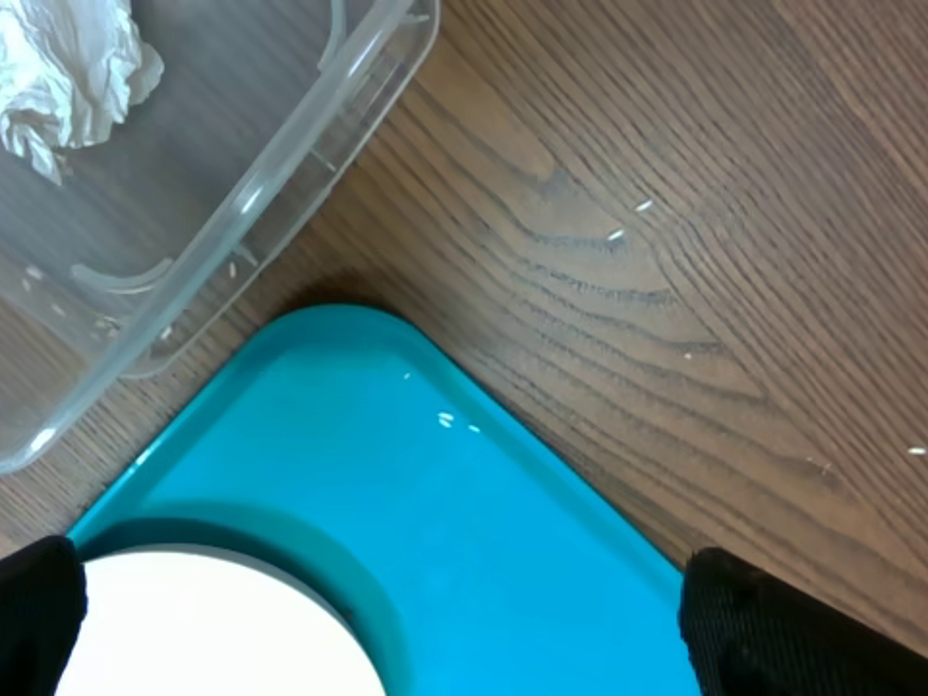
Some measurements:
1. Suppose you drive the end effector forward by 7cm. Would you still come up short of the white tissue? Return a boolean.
True
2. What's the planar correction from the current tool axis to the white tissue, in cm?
Left by 10.1cm, then up by 6.6cm.
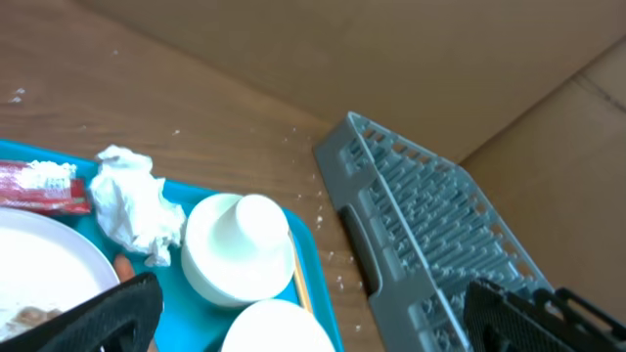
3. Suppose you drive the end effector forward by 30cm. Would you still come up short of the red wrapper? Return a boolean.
False
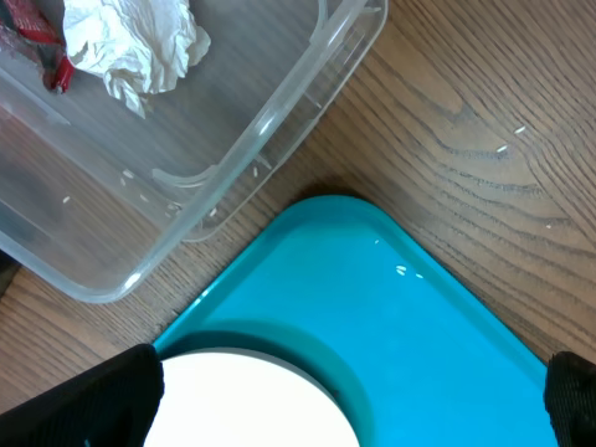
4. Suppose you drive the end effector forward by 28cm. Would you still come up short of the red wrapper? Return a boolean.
False
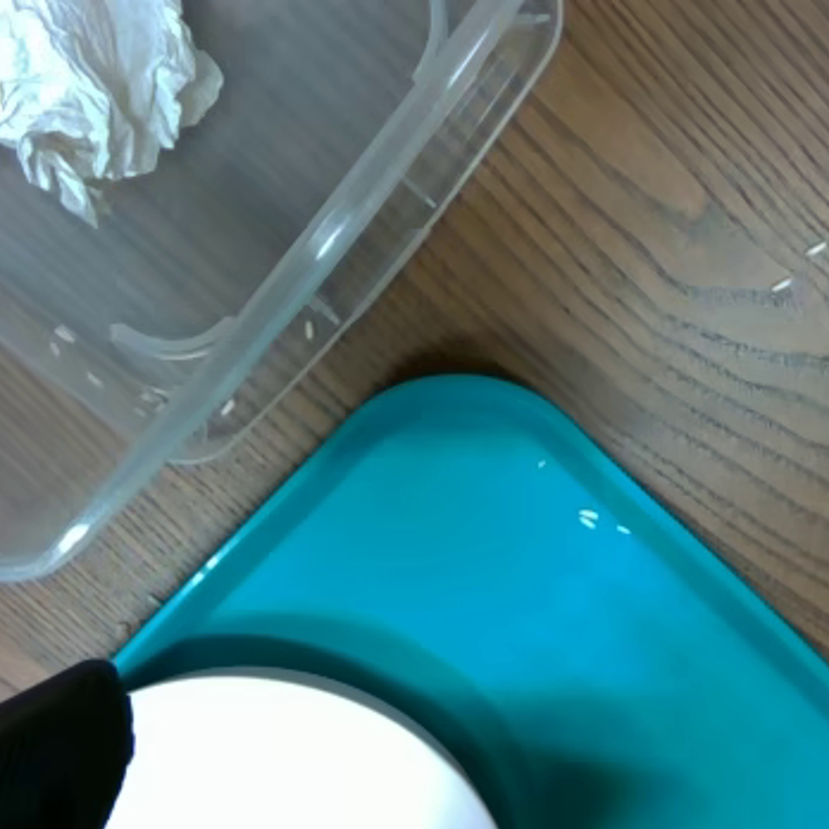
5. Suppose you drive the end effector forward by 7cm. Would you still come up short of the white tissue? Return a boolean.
True
